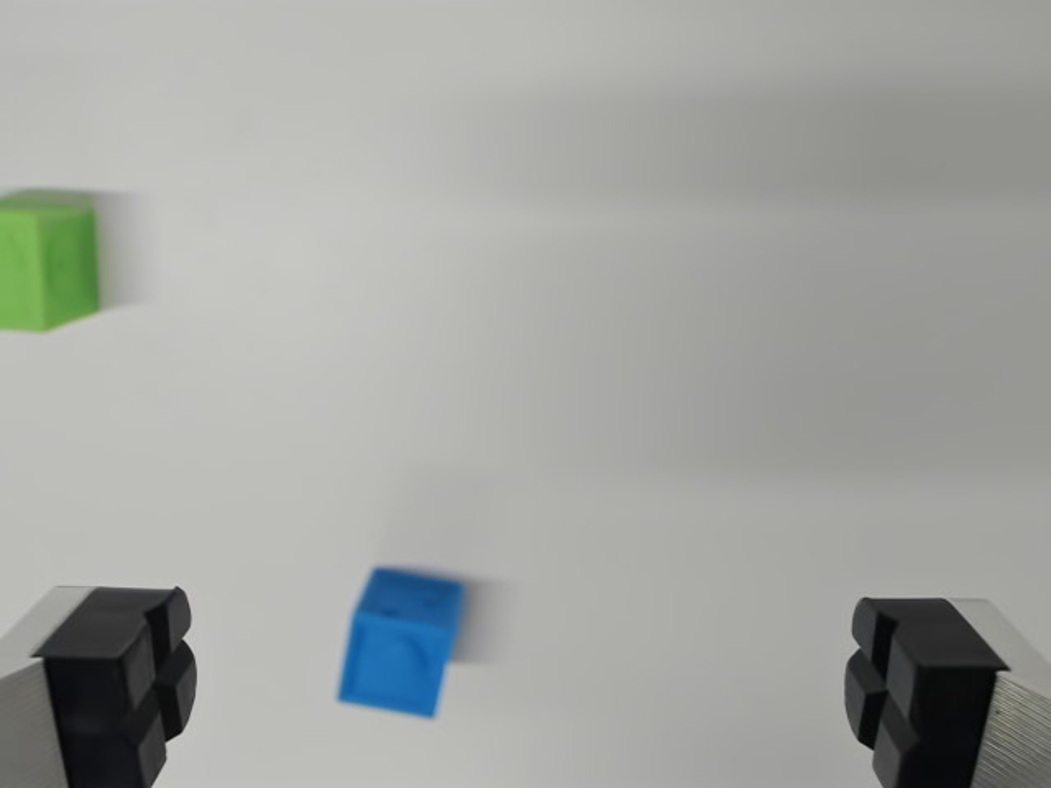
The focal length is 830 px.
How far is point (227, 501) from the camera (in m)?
0.47
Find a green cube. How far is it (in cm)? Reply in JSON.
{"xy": [46, 260], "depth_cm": 39.0}
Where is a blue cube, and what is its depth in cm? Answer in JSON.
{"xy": [399, 641], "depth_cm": 43.7}
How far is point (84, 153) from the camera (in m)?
0.42
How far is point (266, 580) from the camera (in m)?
0.48
